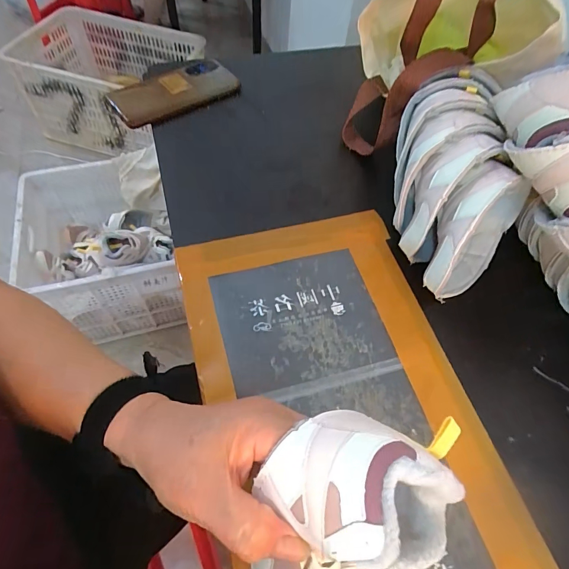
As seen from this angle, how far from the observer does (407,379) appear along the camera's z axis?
31.0 cm

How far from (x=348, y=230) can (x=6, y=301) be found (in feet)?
1.05

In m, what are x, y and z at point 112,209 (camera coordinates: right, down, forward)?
(-0.506, -0.222, 1.092)

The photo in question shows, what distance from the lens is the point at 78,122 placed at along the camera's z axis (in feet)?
4.53

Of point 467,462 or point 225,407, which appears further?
point 467,462

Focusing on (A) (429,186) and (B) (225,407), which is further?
(A) (429,186)

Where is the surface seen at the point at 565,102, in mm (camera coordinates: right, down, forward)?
(206, -134, 273)

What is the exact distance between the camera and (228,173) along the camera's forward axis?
45.5cm

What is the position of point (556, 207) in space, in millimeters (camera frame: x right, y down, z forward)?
(210, -59, 286)

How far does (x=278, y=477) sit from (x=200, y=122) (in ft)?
1.42

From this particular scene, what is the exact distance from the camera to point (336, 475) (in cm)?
18.4

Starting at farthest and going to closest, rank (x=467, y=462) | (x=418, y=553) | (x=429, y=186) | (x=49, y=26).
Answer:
(x=49, y=26), (x=429, y=186), (x=467, y=462), (x=418, y=553)

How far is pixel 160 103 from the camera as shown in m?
0.48

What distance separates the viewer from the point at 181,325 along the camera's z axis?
3.549ft

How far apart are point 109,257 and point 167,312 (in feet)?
0.69

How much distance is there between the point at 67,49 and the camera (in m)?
1.48

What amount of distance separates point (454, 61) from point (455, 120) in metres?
0.10

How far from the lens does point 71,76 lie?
1.22m

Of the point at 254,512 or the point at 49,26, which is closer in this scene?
the point at 254,512

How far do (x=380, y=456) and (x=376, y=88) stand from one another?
43.1 cm

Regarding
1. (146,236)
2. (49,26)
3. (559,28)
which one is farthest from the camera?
(49,26)

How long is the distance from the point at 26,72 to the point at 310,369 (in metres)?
1.55

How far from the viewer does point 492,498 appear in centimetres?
26.6
